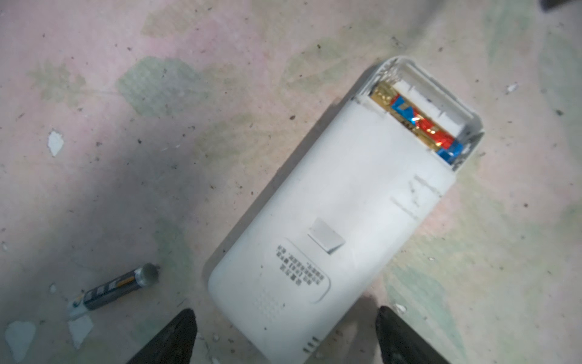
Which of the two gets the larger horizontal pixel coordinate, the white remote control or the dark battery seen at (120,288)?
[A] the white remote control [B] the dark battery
A
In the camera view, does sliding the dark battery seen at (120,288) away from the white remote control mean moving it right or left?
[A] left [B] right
A
